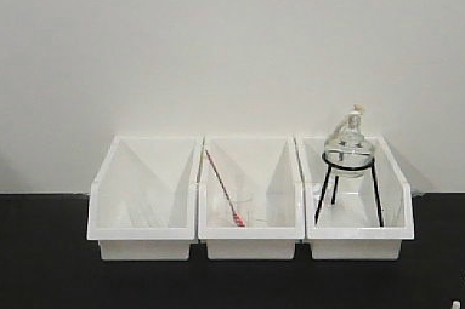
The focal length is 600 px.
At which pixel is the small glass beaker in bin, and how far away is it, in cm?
(242, 211), 98.9 cm
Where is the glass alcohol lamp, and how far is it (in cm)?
(347, 149), 93.9 cm
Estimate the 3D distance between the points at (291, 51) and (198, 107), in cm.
18.4
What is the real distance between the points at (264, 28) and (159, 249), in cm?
38.7
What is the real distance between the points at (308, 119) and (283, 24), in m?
0.169
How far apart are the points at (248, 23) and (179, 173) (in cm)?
28.9
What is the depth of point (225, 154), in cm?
104.5
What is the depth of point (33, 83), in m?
1.005
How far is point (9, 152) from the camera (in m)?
1.053
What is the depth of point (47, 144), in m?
1.045
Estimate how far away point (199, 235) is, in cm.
85.9
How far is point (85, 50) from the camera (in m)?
0.976
